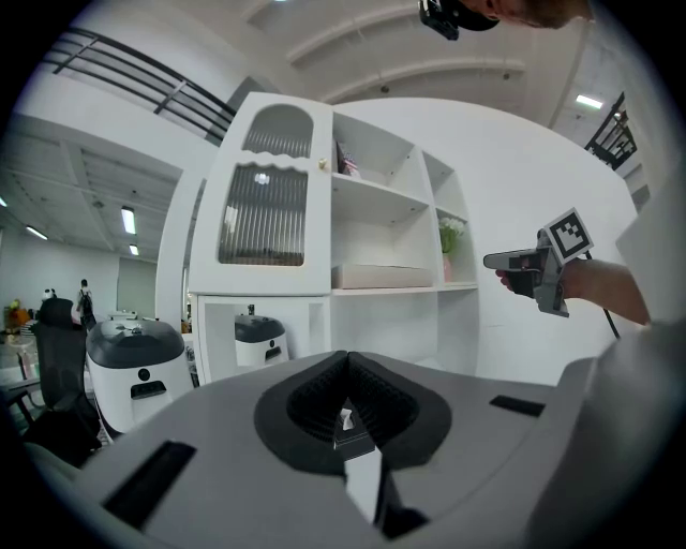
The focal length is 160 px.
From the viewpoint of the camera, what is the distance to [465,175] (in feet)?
2.518

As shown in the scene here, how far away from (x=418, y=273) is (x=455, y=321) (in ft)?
1.606

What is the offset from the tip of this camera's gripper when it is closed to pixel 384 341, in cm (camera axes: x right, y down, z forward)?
(20.5, 32.1, 71.4)

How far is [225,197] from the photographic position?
28.8 cm

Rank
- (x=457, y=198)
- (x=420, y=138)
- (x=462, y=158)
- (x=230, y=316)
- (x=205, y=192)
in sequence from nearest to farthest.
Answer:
(x=205, y=192) → (x=230, y=316) → (x=457, y=198) → (x=462, y=158) → (x=420, y=138)

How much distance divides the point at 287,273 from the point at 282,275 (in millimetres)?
11

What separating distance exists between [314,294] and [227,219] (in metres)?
0.249

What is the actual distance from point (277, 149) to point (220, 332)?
493 millimetres

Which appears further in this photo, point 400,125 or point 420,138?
point 400,125

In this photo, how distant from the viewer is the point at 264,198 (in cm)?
32.5

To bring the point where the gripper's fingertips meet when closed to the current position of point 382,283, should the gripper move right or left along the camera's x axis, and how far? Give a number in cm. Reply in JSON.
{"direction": "right", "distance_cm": 9.0}

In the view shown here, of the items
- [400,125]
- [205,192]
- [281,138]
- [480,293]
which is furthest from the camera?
[400,125]

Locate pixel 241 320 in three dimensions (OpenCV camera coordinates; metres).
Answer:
(-0.741, 0.343, 1.027)

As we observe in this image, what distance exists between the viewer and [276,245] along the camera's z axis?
324 millimetres

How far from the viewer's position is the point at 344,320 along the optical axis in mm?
800

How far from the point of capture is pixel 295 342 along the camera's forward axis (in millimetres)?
1316

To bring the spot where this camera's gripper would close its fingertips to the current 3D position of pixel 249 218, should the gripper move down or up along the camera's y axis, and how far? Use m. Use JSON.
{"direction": "up", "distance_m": 0.171}

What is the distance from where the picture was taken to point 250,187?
315mm

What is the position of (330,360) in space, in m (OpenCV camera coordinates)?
(-0.009, 0.055, 0.094)

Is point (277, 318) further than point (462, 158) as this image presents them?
Yes

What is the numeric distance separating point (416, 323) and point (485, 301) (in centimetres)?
37.9

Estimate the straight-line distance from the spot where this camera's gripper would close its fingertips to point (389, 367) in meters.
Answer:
0.032

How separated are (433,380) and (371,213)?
24.84 inches

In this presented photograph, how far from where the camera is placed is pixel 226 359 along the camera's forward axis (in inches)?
13.76

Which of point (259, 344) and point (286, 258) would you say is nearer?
point (286, 258)

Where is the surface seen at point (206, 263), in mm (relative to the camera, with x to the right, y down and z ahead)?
(-276, -19, 265)

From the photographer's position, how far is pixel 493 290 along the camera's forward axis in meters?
0.613
